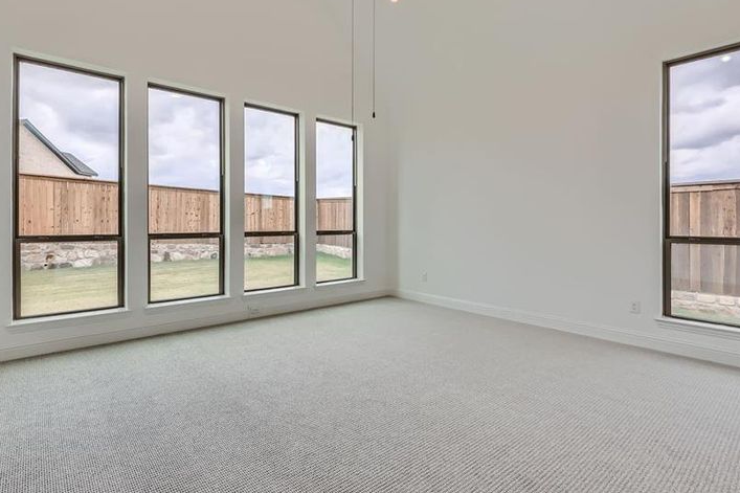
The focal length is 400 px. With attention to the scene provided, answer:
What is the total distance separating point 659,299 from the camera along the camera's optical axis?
410 centimetres

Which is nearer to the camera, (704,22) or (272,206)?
(704,22)

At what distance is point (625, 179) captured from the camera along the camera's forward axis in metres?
4.21

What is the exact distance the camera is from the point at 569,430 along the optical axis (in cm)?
251

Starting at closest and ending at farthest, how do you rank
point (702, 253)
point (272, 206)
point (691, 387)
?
point (691, 387) → point (702, 253) → point (272, 206)

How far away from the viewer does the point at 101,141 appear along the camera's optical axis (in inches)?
150

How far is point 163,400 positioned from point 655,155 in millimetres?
4740

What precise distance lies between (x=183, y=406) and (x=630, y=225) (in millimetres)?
4322

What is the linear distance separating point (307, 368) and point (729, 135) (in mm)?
4216

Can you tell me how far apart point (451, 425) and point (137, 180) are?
12.0 feet

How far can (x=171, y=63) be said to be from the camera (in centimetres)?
408

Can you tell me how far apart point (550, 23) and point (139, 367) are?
523 centimetres

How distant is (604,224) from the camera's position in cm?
438

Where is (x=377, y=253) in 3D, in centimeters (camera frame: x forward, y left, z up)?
(638, -9, -10)

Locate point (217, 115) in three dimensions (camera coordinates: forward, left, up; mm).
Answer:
(4612, 1831, 1564)

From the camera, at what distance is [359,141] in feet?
20.2

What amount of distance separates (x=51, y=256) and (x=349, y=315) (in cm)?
322

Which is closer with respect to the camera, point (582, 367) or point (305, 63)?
point (582, 367)

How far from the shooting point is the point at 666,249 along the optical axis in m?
4.06

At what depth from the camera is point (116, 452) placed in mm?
2094

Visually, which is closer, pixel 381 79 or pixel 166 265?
pixel 166 265

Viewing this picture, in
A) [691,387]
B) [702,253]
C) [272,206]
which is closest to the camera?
[691,387]

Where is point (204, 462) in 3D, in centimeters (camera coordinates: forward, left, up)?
(205, 84, -107)
